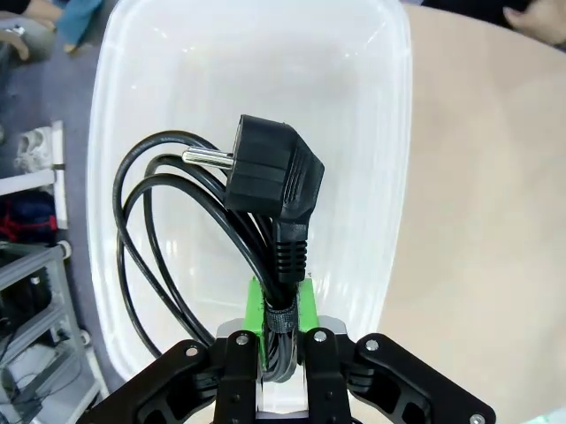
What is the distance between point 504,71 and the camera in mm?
267

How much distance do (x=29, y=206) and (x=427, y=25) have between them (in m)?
1.57

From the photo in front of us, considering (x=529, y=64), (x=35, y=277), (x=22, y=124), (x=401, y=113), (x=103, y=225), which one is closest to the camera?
(x=401, y=113)

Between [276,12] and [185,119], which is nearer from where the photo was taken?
[276,12]

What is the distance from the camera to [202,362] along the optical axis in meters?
0.10

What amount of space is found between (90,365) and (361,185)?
66.36 inches

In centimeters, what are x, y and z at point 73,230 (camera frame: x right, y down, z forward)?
(-96.7, 5.5, 127.3)

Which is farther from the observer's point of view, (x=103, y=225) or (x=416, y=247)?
(x=416, y=247)

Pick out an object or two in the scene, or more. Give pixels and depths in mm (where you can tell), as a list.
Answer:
- cable (151,230)
- bin (393,177): 194 mm

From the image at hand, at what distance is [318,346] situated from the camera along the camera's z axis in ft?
0.34

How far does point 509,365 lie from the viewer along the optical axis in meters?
0.35

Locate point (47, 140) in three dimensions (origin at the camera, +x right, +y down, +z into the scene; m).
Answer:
(-1.041, -0.343, 1.125)

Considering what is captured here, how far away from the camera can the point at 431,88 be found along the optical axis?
0.28 meters

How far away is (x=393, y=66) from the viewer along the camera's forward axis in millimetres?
181

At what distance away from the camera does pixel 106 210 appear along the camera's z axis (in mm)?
209

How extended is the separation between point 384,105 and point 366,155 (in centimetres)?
10.5

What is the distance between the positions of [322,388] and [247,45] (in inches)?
11.24

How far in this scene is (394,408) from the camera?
9.0cm
